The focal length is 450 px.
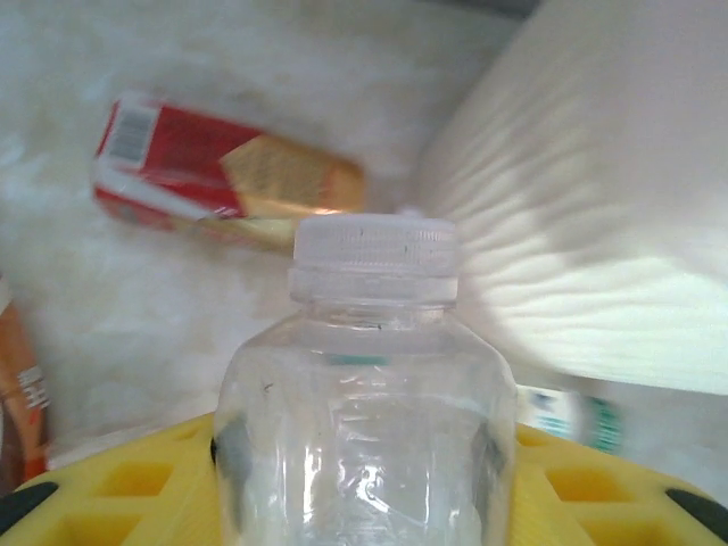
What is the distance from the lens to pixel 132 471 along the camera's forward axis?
0.234 ft

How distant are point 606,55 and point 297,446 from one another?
0.477 ft

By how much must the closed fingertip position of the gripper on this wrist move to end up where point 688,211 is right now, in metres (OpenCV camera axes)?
(0.088, -0.052, 0.024)

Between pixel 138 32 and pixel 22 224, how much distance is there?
147 mm

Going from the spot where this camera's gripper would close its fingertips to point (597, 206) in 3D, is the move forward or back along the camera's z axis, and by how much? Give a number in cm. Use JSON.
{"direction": "forward", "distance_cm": 6.7}

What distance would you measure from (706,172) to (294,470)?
0.117 metres

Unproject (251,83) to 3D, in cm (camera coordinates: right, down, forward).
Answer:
(-7.3, -13.6, 31.3)

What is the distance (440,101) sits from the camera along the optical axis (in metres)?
0.357

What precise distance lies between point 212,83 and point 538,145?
22.5 cm

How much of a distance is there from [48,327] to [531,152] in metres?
0.268

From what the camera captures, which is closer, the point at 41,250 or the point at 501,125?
the point at 501,125

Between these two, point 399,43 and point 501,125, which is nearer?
point 501,125

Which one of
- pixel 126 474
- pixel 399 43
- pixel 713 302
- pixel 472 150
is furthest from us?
pixel 399 43

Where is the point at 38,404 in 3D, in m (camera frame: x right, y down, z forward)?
(-0.153, 0.061, 0.213)

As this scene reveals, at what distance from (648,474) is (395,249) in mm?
58

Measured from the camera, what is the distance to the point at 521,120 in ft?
0.636

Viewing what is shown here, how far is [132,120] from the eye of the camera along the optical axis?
220 millimetres

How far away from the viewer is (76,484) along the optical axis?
0.064 m

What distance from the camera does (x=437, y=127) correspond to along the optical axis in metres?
0.351

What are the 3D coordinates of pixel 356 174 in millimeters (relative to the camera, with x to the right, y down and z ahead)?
(0, -58, 253)

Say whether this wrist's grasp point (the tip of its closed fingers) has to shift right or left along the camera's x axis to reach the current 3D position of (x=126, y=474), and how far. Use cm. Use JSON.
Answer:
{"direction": "left", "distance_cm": 3.8}

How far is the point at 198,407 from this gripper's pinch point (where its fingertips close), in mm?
200

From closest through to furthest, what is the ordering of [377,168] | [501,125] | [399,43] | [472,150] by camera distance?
1. [501,125]
2. [472,150]
3. [377,168]
4. [399,43]

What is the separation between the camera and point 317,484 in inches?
3.29

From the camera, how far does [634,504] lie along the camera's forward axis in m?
0.060

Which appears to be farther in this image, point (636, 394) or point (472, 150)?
point (636, 394)

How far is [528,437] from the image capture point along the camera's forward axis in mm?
81
